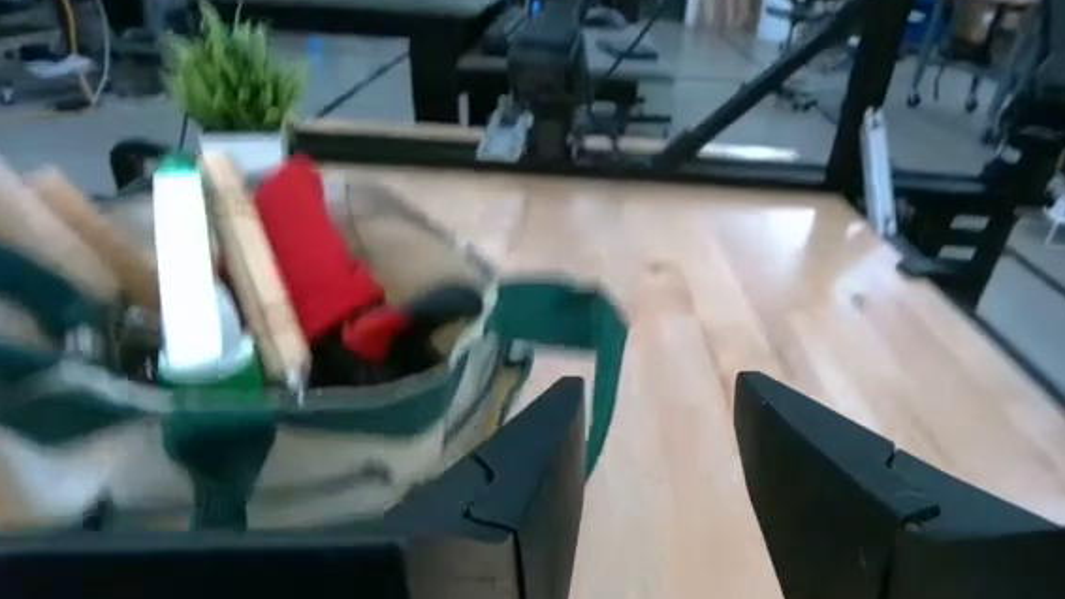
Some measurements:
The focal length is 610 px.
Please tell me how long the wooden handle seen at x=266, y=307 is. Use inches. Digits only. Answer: 4
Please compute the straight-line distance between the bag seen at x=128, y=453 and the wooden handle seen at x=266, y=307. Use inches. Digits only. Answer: 3
